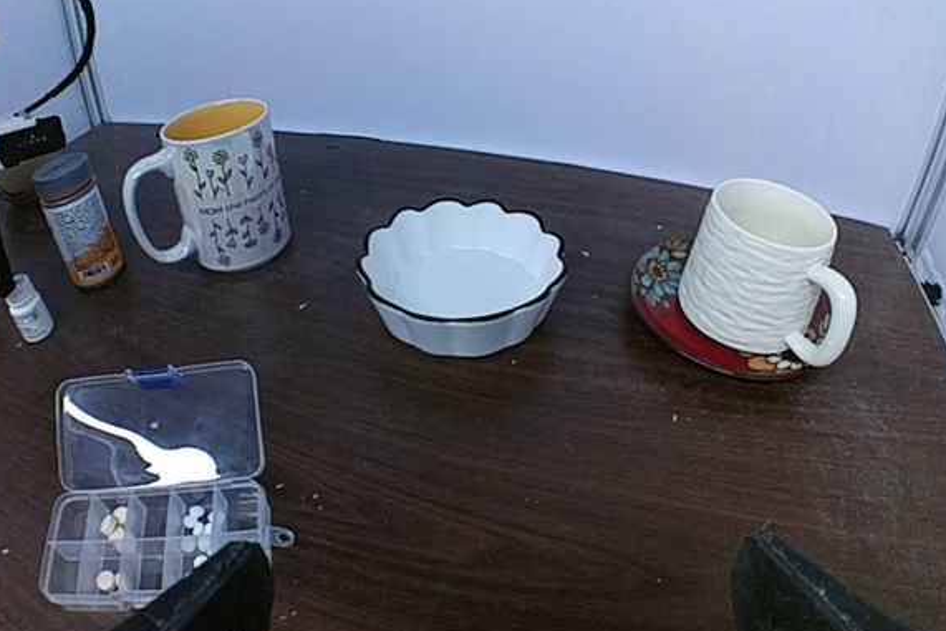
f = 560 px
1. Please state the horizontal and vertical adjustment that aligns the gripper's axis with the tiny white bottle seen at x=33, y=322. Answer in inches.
Left: 14.2 in and down: 3.1 in.
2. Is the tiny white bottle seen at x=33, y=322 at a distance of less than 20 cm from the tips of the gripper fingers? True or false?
False.
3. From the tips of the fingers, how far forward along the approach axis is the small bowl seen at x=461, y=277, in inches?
12.4 in.
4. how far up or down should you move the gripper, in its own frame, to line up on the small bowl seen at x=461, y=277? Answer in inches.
Down: 3.0 in.
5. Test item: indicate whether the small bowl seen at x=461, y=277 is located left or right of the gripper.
Left.
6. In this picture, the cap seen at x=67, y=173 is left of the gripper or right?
Left.
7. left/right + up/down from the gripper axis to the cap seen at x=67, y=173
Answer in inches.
Left: 13.0 in and up: 1.0 in.
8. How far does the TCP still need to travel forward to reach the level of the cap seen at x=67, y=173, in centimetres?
28.2 cm.
